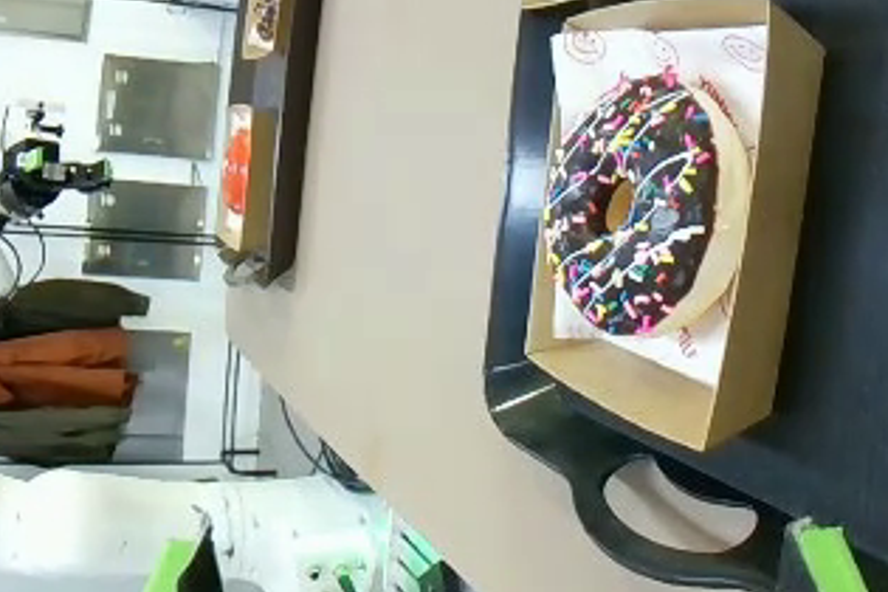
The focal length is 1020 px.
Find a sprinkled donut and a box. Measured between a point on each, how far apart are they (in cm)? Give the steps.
Sprinkled donut: at (655, 148), depth ≈ 34.1 cm
Box: at (686, 410), depth ≈ 33.4 cm
Offset in the image plane ≈ 8.9 cm
Depth offset = 34.1 - 33.4 = 0.7 cm
Distance = √(offset in the image plane² + depth offset²) = √(8.9² + 0.7²) = 8.9 cm
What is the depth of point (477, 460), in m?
0.56
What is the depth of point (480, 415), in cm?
55.9
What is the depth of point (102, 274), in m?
4.19
